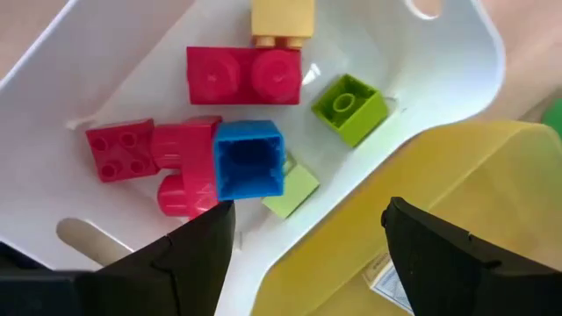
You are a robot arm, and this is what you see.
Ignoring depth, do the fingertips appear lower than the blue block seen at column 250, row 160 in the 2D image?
yes
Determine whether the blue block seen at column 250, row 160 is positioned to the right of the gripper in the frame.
no
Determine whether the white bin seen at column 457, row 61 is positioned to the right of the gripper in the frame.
yes
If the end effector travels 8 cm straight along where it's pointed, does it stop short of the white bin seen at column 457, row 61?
no
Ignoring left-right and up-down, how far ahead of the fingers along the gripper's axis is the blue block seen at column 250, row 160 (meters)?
0.050
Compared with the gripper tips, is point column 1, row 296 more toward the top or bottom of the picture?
bottom
